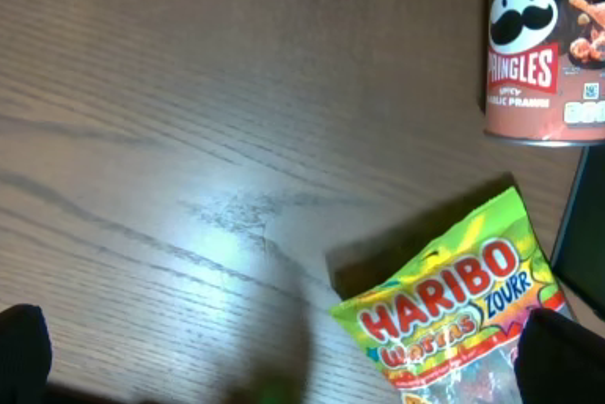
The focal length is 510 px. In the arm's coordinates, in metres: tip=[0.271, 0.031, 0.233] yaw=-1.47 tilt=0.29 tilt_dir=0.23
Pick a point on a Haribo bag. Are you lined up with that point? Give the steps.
Haribo bag: at (462, 326)
Where the gripper would land: (290, 143)
Gap right in the image ~ 0.112 m
Gap up in the image ~ -0.112 m
Image right, in the arm's axes = (cos(yaw), sin(yaw)) = (cos(-1.47), sin(-1.47)) = (0.101, -0.995)
Image up, in the arm's axes = (-sin(yaw), cos(yaw)) = (0.995, 0.101)
Move = gap right * image right + gap up * image up = 0.112 * (0.101, -0.995) + (-0.112) * (0.995, 0.101) = (-0.100, -0.123) m
New position = tip + move = (0.271, 0.031) + (-0.100, -0.123) = (0.171, -0.092) m
Distance to move = sqrt((-0.100)**2 + (-0.123)**2) = 0.159 m
Lined up (within 0.02 m)? 0.159 >= 0.02, so no
